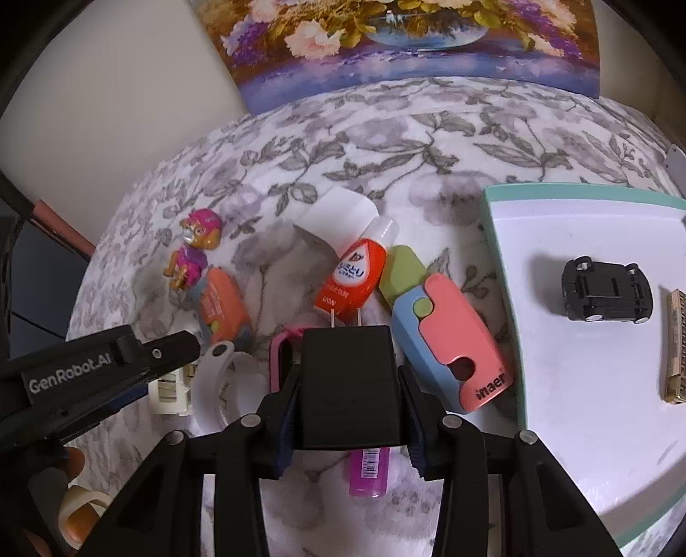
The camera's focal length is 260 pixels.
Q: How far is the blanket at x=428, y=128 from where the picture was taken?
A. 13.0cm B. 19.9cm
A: B
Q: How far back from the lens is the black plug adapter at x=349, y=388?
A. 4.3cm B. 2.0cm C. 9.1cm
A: C
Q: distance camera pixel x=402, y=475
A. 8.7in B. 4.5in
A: B
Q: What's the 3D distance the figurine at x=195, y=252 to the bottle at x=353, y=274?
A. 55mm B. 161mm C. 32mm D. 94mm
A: B
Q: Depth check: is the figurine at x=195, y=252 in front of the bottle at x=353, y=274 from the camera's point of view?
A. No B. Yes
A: A
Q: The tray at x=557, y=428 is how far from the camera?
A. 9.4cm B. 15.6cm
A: A
